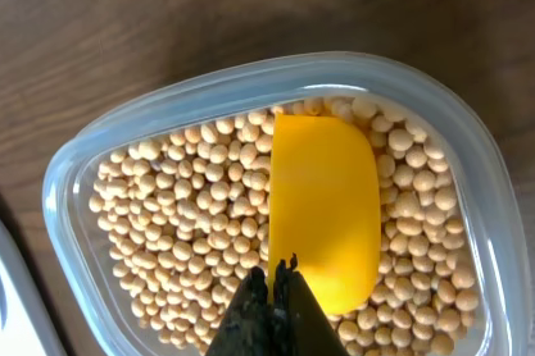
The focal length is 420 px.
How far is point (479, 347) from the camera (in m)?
0.119
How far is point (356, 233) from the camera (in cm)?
11.4
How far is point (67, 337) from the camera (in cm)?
32.6
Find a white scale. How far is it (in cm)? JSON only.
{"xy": [4, 352], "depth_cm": 33.3}
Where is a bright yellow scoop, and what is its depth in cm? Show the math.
Location: (323, 219)
Endpoints: (271, 215), (379, 215)
Span in pixels = 379 - 271 = 108 px
Real span ≈ 3.1 cm
Distance from the camera = focal length × real span / span in pixels = 420 × 3.1 / 108 = 12.1 cm
